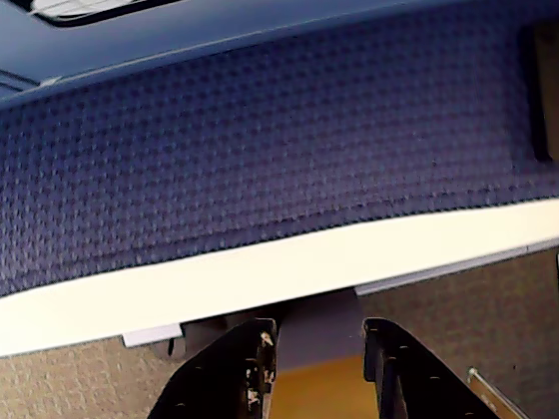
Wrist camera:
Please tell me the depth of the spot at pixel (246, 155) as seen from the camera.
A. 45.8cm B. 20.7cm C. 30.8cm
C. 30.8cm

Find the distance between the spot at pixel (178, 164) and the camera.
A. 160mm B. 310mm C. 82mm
B. 310mm

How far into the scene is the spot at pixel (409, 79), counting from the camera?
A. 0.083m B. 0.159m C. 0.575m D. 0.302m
D. 0.302m

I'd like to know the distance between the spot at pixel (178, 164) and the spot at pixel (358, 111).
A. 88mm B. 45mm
A. 88mm

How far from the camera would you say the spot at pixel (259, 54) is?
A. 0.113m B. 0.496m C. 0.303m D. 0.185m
C. 0.303m

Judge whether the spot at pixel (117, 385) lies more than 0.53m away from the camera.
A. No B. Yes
B. Yes

